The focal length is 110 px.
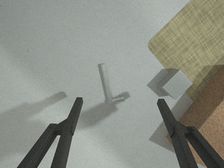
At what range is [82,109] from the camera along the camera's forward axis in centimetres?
19.0

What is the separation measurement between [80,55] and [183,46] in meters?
0.16

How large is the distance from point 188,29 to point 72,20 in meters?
0.17

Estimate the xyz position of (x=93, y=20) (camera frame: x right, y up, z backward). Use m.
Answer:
(-0.026, 0.090, -0.159)

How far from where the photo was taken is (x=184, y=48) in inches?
6.86

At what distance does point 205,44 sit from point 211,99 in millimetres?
84

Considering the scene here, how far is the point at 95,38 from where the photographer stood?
16.4 centimetres

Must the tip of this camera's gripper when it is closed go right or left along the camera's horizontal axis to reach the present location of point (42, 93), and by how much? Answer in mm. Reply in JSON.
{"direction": "left", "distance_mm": 121}

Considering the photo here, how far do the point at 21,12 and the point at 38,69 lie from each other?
7.7 centimetres

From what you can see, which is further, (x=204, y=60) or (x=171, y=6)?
(x=204, y=60)

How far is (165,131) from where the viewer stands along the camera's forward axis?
209 mm

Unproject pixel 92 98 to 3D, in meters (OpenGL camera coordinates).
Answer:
(-0.032, -0.023, -0.186)

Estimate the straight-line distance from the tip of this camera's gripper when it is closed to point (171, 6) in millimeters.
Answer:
150

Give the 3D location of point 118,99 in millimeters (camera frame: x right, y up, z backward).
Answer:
(10, -24, -182)

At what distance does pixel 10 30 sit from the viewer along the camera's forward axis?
0.16 metres

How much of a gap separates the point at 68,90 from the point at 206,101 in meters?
0.22

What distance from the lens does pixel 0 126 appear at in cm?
19.0

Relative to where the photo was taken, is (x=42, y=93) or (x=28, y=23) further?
(x=42, y=93)

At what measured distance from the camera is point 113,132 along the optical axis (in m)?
0.20

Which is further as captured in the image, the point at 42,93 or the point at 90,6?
the point at 42,93

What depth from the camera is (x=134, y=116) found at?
0.650 ft

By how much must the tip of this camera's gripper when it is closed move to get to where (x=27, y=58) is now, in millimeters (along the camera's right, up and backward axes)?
(-134, 59, -17)

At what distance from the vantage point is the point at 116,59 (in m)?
0.17

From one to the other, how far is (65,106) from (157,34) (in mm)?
183
